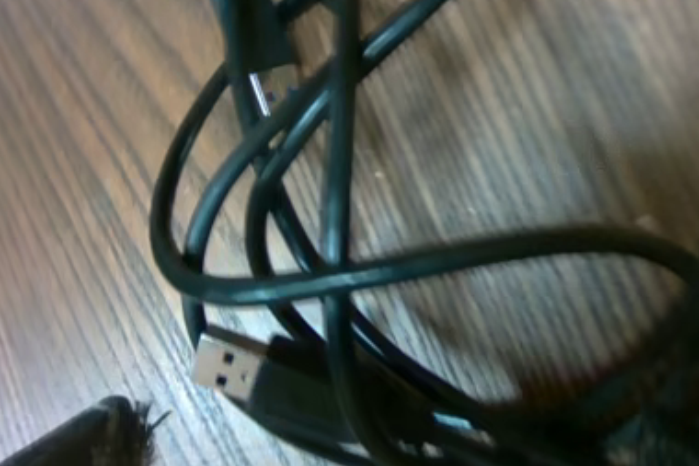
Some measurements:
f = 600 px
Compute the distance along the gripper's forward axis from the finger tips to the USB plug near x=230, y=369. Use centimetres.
1.8 cm
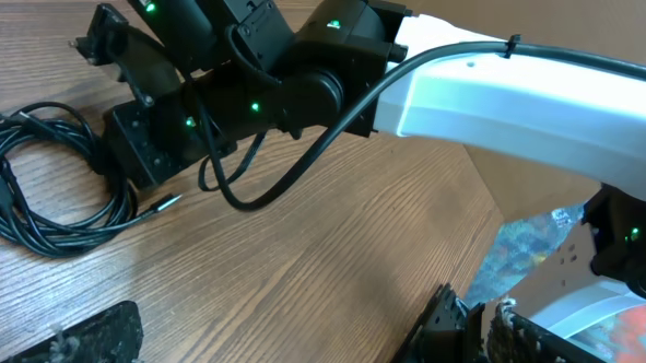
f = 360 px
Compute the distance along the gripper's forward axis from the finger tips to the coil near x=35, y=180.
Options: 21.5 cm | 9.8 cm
21.5 cm
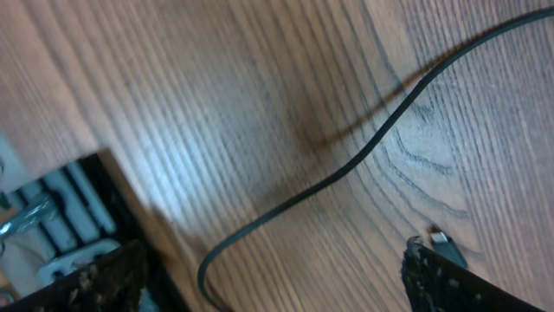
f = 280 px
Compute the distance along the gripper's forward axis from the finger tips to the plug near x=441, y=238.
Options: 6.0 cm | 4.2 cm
6.0 cm
